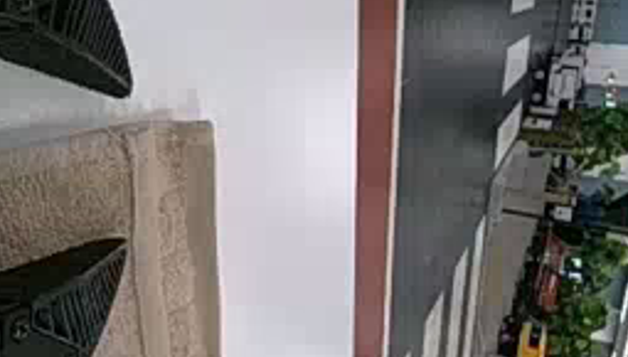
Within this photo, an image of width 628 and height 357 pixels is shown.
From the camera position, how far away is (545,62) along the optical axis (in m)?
9.471

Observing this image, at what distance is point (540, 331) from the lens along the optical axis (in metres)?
9.497

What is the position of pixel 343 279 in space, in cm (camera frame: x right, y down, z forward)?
(2.5, 8.4, 44.6)

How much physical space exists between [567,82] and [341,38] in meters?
9.315

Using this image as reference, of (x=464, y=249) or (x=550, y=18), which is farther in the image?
(x=550, y=18)

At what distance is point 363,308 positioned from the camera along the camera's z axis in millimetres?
3186

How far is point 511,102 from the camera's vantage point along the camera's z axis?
689.5cm

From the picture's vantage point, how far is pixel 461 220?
519.9 cm

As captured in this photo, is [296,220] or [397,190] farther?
[397,190]

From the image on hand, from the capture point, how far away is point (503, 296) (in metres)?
9.025

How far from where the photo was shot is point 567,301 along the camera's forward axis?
1055.6cm

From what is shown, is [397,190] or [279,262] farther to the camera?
[397,190]

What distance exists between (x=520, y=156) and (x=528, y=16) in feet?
6.977

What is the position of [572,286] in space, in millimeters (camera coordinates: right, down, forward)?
(5417, 2266, 11150)

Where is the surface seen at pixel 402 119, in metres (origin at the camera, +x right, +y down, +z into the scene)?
(0.538, -0.359, 3.221)

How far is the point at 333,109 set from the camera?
0.378m

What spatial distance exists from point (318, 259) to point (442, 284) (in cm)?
471.9

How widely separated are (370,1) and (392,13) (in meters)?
0.313

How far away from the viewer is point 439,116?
12.841ft

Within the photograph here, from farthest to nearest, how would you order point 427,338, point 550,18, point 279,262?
point 550,18 → point 427,338 → point 279,262

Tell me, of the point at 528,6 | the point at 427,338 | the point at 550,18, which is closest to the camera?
the point at 427,338

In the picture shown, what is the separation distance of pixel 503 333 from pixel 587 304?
233.1 cm

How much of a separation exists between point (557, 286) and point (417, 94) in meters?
9.344
